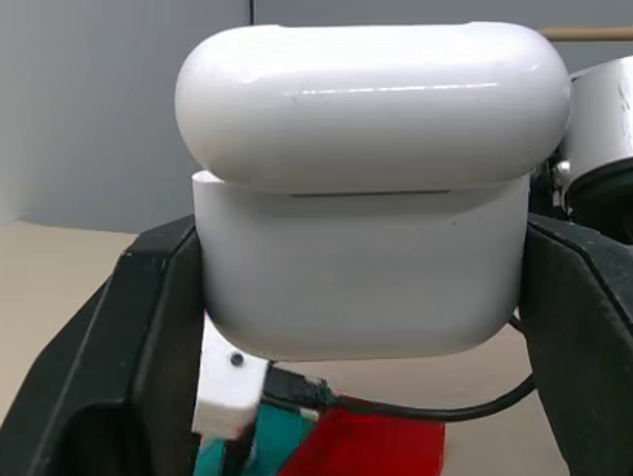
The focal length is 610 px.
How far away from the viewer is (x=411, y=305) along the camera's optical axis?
3.50 inches

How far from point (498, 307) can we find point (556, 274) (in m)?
0.01

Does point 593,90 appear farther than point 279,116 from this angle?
Yes

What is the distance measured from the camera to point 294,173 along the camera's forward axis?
0.247ft

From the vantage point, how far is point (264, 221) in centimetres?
8.5

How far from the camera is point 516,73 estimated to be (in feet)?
0.24

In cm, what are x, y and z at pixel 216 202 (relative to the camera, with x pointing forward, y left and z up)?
(8.5, 1.4, 0.5)

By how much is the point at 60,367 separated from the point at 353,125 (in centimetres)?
4.2

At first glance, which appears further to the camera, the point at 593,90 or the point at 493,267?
the point at 593,90

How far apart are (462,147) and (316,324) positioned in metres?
0.03

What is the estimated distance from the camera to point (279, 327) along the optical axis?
0.296 ft

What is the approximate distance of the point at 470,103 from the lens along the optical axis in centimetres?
7.2

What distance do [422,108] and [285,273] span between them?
31 millimetres

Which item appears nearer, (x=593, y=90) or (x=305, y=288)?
(x=305, y=288)

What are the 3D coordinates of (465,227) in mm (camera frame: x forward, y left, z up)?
(85, -21, 2)

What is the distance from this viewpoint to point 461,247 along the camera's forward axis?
0.09 metres

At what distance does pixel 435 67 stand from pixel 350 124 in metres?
0.01

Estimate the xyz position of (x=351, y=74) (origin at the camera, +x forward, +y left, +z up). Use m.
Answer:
(0.072, -0.004, 0.020)

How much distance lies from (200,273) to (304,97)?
0.04 m

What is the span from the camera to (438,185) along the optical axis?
7.9cm

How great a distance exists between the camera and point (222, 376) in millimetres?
235
